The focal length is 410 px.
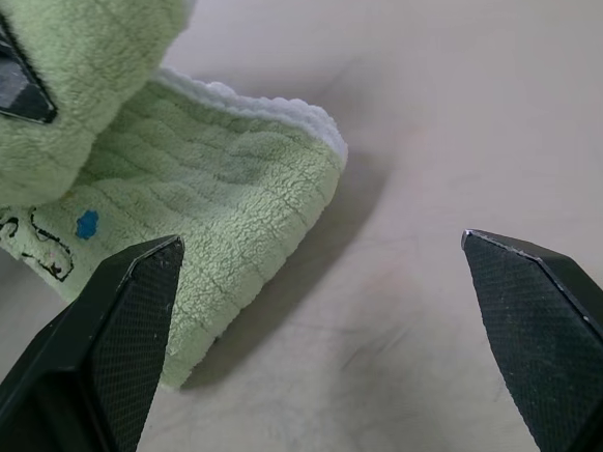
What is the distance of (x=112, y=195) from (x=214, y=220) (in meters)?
0.043

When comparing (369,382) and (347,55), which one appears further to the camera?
(347,55)

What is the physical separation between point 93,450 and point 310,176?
10.4 centimetres

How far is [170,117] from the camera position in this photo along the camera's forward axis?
17.1 centimetres

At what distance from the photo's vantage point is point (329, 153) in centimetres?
14.8

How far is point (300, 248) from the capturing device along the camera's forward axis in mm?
156

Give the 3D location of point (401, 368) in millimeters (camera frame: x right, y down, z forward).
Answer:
(30, 43, 126)

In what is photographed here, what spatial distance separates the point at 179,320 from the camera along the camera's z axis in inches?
5.01

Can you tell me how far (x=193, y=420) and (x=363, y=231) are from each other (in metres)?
0.087

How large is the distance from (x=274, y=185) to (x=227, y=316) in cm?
4.7

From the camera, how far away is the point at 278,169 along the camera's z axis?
0.146 meters

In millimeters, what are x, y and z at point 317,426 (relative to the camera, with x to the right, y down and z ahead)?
(5, 59, 121)

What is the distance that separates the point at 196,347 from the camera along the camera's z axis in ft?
0.426

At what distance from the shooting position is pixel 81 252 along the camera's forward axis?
14.3cm

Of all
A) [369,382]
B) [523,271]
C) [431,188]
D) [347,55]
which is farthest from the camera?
[347,55]

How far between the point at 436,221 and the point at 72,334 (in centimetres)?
12.8

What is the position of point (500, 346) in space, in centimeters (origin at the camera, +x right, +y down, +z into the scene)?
(4.2, 2.6, 8.8)

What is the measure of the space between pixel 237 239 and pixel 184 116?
6.9 centimetres

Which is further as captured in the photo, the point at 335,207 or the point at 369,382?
the point at 335,207

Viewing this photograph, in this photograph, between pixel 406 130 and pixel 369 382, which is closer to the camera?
pixel 369 382

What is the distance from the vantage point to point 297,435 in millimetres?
120

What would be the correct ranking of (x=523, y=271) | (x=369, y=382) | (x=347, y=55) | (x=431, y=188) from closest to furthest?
(x=523, y=271)
(x=369, y=382)
(x=431, y=188)
(x=347, y=55)

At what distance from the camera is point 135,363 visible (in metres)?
0.071
